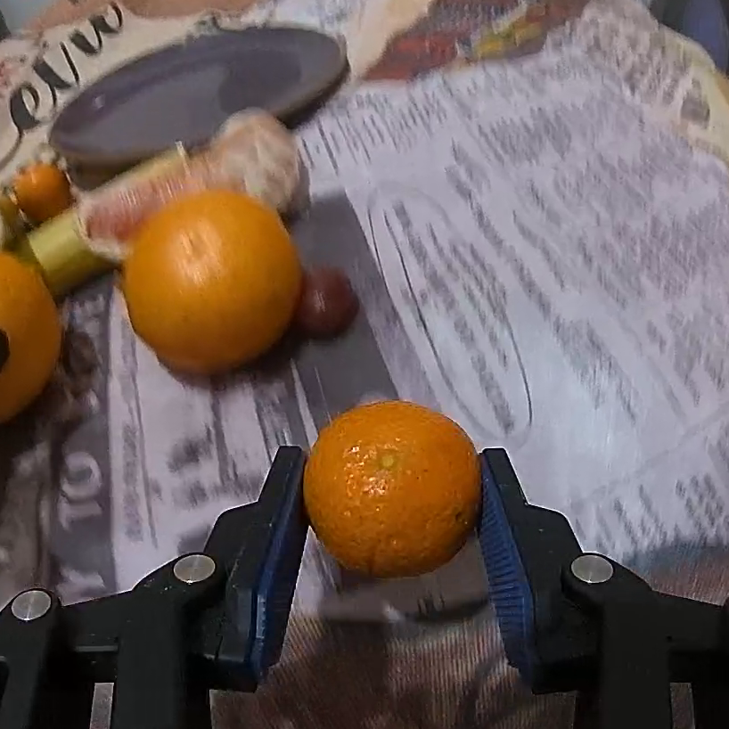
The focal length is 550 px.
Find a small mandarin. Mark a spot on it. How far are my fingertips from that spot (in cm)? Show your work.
Where the fingertips would meet: at (391, 484), depth ~ 12.9 cm
Small mandarin: at (395, 487), depth ~ 9.8 cm
Forward = object depth - fingertip depth = 9.8 - 12.9 = -3.1 cm
Right of the fingertips ~ 0.0 cm
Down from the fingertips ~ -0.8 cm
Distance = sqrt(forward**2 + right**2 + down**2) = sqrt((-3.1)**2 + 0.0**2 + (-0.8)**2) = 3.2 cm
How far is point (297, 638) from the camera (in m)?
0.133
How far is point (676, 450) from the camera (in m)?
0.147
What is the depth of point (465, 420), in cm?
16.7
